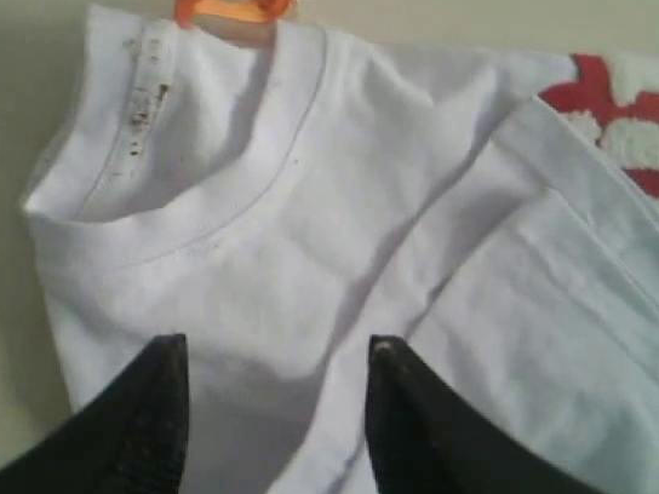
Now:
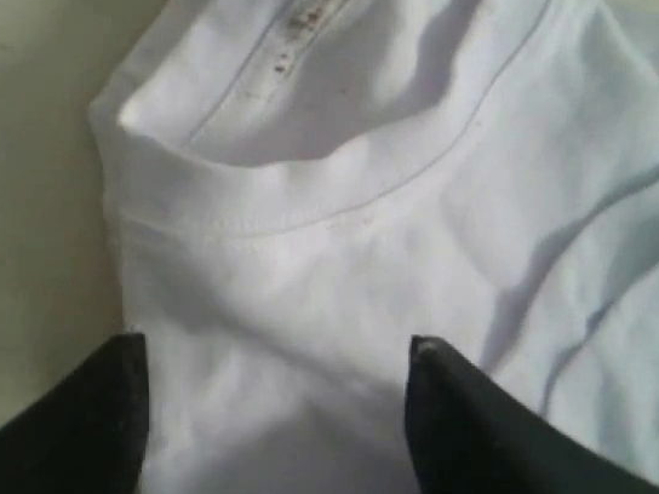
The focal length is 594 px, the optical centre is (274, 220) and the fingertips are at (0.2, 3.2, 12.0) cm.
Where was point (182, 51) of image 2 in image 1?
[65, 155]
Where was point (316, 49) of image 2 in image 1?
[156, 134]
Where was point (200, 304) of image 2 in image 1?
[101, 321]
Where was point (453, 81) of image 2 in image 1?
[253, 139]
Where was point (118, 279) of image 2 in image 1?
[50, 314]
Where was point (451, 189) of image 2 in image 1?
[287, 212]
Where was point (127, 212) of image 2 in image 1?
[40, 267]
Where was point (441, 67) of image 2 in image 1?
[246, 130]
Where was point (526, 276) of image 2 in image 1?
[370, 268]
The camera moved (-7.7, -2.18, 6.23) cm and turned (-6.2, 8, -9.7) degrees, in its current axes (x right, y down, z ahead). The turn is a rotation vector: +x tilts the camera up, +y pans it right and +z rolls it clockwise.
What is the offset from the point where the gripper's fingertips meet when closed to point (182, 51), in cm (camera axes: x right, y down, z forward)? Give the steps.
Same point in image 1: (65, 155)
Lens distortion: small
Corrected for the turn = (65, 155) rotated by (6.2, -8, 9.7) degrees = (-18, 38)
Disparity in x = -18 − 182 = -200 px
Pixels from centre = -18 − 274 = -292 px
Depth = (focal length × move right − pixels from centre × move ahead) ÷ disparity = (594 × (-7.7) − (-292) × 6.23) ÷ (-200) = (-4573.8 − (-1819.16)) ÷ (-200) = -2754.64 ÷ (-200) = 13.8 cm
Right of the camera = (x − centre x) × depth ÷ focal length = (182 − 274) × 13.8 ÷ 594 = -2.1 cm
Down from the camera = (y − centre y) × depth ÷ focal length = (51 − 220) × 13.8 ÷ 594 = -3.9 cm
Offset = (right, down, depth) − fingertips = (-2.1, -3.9, 13.8) − (0.2, 3.2, 12.0) = (-2.3, -7.1, 1.8) cm
Between the fingers? no
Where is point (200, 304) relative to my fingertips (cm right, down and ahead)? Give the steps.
Same point in image 1: (101, 321)
Lens distortion: small
Corrected for the turn = (101, 321) rotated by (6.2, -8, 9.7) degrees = (-1, 221)
Disparity in x = -1 − 200 = -201 px
Pixels from centre = -1 − 274 = -275 px
Depth = (focal length × move right − pixels from centre × move ahead) ÷ disparity = (594 × (-7.7) − (-275) × 6.23) ÷ (-201) = (-4573.8 − (-1713.25)) ÷ (-201) = -2860.55 ÷ (-201) = 14.2 cm
Right of the camera = (x − centre x) × depth ÷ focal length = (200 − 274) × 14.2 ÷ 594 = -1.8 cm
Down from the camera = (y − centre y) × depth ÷ focal length = (304 − 220) × 14.2 ÷ 594 = 2.0 cm
Offset = (right, down, depth) − fingertips = (-1.8, 2.0, 14.2) − (0.2, 3.2, 12.0) = (-2.0, -1.2, 2.2) cm
Between the fingers? no
